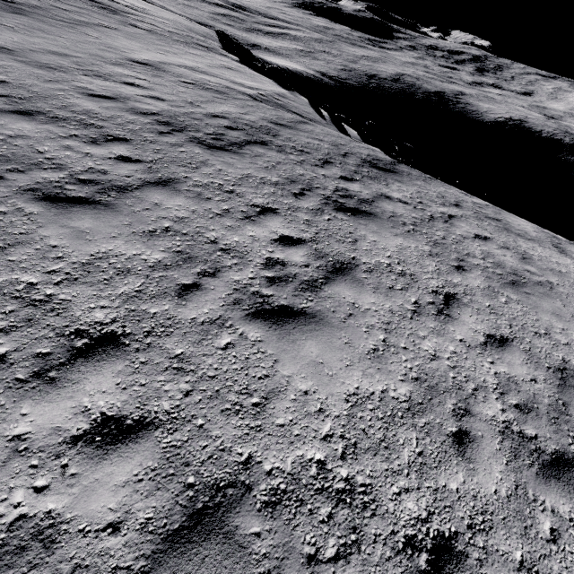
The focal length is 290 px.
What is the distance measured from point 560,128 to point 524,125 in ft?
41.3

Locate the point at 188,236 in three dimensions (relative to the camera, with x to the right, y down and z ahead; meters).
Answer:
(-1.72, -0.89, 5.04)

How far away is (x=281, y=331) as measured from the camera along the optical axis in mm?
4078

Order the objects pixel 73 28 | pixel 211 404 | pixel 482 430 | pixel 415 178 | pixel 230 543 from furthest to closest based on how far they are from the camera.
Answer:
pixel 73 28, pixel 415 178, pixel 482 430, pixel 211 404, pixel 230 543

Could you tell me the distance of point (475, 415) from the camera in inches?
152

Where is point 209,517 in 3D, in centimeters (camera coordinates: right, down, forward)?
(-68, 200, 250)

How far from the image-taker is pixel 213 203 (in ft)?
19.6

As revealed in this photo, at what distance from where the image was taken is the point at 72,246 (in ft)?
13.9

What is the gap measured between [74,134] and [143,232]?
3.93 m

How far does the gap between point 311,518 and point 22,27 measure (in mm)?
18515

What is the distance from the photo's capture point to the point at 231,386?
336 cm

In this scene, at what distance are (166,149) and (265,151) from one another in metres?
2.87

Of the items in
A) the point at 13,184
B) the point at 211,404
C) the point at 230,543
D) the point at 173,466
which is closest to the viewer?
the point at 230,543

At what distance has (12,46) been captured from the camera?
952 centimetres

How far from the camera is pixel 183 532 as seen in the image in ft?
7.85

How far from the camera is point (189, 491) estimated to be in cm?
259

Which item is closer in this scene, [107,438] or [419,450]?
[107,438]

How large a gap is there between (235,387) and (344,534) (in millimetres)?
1730

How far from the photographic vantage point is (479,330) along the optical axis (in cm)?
514

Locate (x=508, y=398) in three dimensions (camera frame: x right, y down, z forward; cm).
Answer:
(324, 164, 421)

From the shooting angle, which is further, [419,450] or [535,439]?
[535,439]

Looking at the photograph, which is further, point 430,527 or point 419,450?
point 419,450

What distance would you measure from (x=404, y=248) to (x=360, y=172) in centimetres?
398
